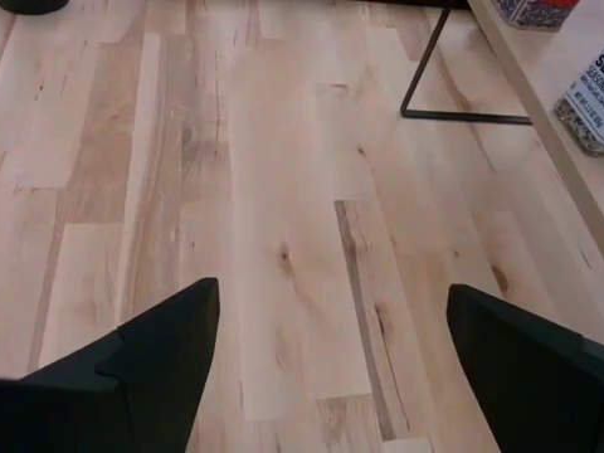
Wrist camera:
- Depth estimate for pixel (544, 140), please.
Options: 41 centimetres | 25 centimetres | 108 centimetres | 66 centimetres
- 25 centimetres
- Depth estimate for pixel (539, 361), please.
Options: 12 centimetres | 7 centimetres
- 7 centimetres
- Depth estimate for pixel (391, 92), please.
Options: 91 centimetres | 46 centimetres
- 46 centimetres
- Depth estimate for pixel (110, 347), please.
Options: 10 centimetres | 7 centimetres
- 7 centimetres
